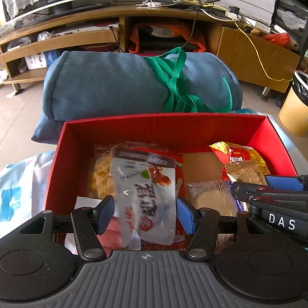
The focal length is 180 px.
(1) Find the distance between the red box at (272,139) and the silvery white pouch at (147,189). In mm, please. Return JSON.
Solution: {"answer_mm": 183}
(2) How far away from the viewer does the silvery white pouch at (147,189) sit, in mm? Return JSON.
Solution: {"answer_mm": 155}
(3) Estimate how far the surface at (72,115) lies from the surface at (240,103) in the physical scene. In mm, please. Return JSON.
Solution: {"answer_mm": 293}
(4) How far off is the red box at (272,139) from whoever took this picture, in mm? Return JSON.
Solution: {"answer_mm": 203}
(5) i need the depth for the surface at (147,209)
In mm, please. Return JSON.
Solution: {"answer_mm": 145}
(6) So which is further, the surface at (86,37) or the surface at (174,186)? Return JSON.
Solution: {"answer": "surface at (86,37)"}
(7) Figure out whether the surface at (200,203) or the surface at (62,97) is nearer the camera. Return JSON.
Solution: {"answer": "surface at (200,203)"}
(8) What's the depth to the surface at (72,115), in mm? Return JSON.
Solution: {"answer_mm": 212}
